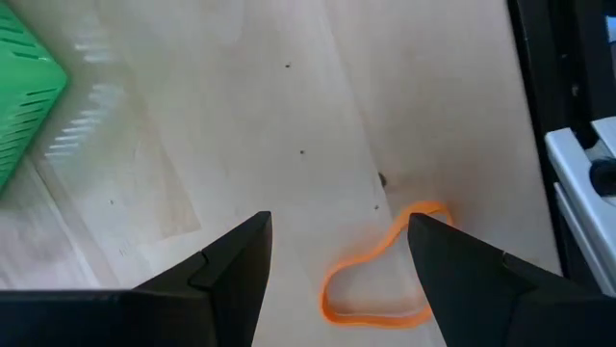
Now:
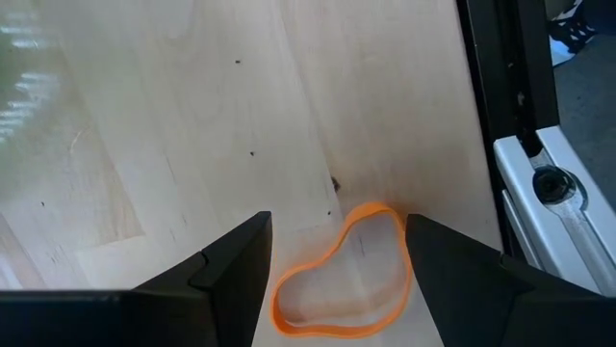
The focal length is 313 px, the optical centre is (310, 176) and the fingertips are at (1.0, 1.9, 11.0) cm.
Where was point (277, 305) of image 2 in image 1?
[326, 296]
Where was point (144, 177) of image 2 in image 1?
[201, 180]
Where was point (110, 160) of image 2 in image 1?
[170, 162]
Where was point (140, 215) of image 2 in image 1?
[197, 211]
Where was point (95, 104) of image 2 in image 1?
[156, 111]
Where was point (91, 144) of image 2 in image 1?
[153, 147]
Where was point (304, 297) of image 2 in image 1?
[353, 289]
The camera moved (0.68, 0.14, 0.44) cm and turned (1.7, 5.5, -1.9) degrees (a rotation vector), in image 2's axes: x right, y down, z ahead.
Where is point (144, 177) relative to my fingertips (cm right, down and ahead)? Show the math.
Match in image 1: (201, 180)
Lens distortion: small
Without the rotation = (201, 180) rotated by (-1.7, -5.5, 1.9) degrees = (166, 185)
Parallax in x = 166 − 144 = 22 px
Pixels from centre = 166 − 310 = -144 px
Depth = (focal length × move right − pixels from centre × move ahead) / parallax = (313 × 0.68 − (-144) × 0.44) / 22 = (212.84 − (-63.36)) / 22 = 276.2 / 22 = 12.6 cm
Right of the camera = (x − centre x) × depth / focal length = (144 − 310) × 12.6 / 313 = -6.7 cm
Down from the camera = (y − centre y) × depth / focal length = (177 − 176) × 12.6 / 313 = 0.0 cm
Offset = (right, down, depth) − fingertips = (-6.7, 0.0, 12.6) − (1.0, 1.9, 11.0) = (-7.7, -1.9, 1.6) cm
Between the fingers? no
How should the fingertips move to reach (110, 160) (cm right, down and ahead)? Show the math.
Match in image 1: (170, 162)
Lens distortion: small
Without the rotation = (170, 162) rotated by (-1.7, -5.5, 1.9) degrees = (133, 165)
Parallax in x = 133 − 110 = 23 px
Pixels from centre = 133 − 310 = -177 px
Depth = (focal length × move right − pixels from centre × move ahead) / parallax = (313 × 0.68 − (-177) × 0.44) / 23 = (212.84 − (-77.88)) / 23 = 290.72 / 23 = 12.6 cm
Right of the camera = (x − centre x) × depth / focal length = (110 − 310) × 12.6 / 313 = -8.1 cm
Down from the camera = (y − centre y) × depth / focal length = (160 − 176) × 12.6 / 313 = -0.6 cm
Offset = (right, down, depth) − fingertips = (-8.1, -0.6, 12.6) − (1.0, 1.9, 11.0) = (-9.1, -2.5, 1.6) cm
Between the fingers? no
